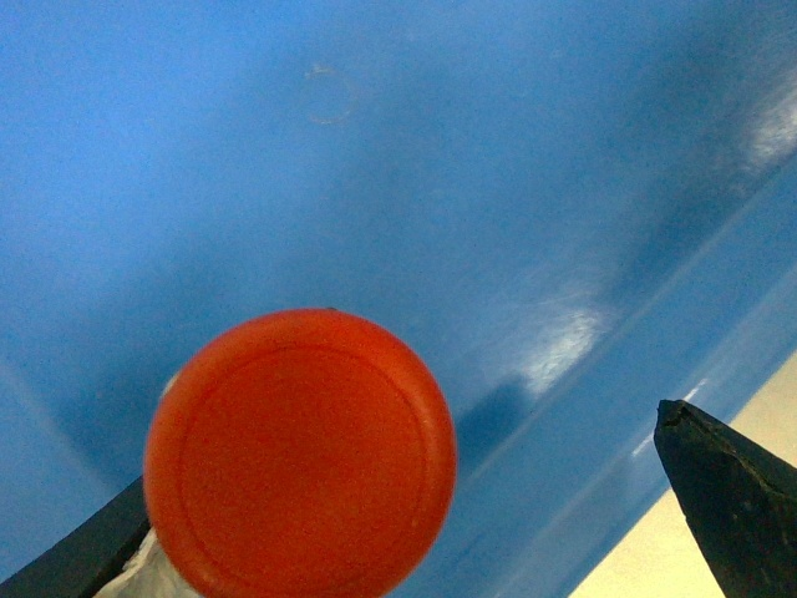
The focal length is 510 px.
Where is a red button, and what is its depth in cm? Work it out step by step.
Location: (299, 450)
Edge pixels: (146, 453), (455, 453)
Span in the image = 455 - 146 = 309 px
Physical span ≈ 3.6 cm
Depth = focal length * physical span / span in the image = 510 * 3.6 / 309 = 5.9 cm
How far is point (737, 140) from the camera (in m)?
0.15
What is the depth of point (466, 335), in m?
0.14
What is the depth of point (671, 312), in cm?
13.4
